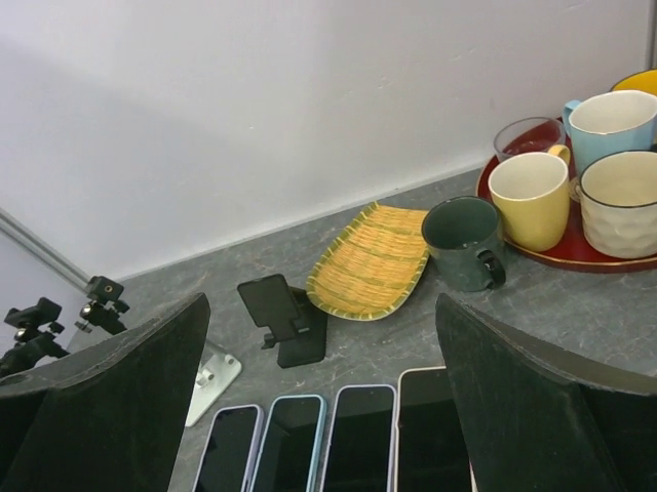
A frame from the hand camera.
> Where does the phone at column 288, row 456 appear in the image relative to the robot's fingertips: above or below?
below
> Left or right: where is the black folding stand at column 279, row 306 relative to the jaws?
left
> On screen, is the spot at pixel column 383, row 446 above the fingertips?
no
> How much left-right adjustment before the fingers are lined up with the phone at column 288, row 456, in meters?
left by 0.040 m
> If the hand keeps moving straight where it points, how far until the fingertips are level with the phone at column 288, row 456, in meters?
about 0.031 m
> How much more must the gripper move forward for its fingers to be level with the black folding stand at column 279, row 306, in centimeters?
about 19.0 cm
